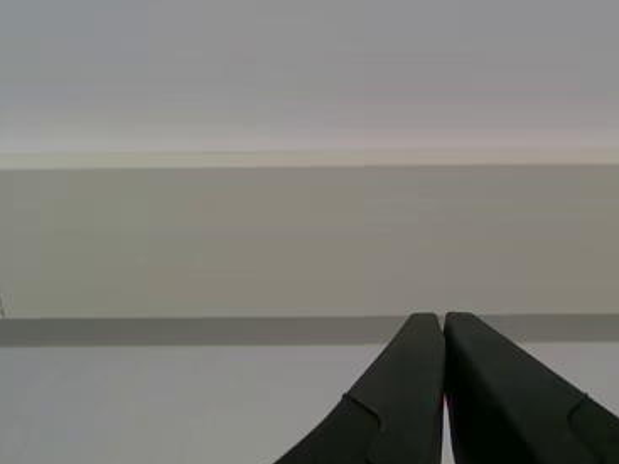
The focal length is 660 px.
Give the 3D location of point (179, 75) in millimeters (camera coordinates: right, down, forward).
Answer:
(-83, -101, 434)

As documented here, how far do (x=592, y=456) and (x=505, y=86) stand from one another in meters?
0.39

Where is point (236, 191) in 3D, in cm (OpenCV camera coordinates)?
(-4.7, -2.7, 44.2)

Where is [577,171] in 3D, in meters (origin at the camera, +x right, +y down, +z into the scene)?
(0.177, -0.040, 0.420)

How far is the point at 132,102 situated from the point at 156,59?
0.112ft

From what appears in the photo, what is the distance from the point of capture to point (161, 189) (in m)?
0.45

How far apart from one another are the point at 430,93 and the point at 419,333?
1.166 feet

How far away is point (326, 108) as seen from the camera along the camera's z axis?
436 millimetres

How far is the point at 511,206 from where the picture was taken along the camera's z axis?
17.05 inches

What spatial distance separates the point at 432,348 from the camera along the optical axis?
0.09 meters

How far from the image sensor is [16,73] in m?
0.45

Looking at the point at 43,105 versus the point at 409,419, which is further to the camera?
the point at 43,105

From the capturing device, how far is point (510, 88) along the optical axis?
420 mm

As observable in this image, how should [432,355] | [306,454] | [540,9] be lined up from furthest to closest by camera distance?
[540,9] → [432,355] → [306,454]

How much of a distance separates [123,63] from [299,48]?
11.5cm

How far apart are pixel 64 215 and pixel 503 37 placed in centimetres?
31.2

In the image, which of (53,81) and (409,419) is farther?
(53,81)

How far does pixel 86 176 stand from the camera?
447 millimetres

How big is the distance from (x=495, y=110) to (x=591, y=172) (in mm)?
76

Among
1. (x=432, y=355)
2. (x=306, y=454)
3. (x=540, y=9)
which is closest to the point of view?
(x=306, y=454)

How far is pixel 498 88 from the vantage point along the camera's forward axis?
421mm

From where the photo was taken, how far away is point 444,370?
0.08m
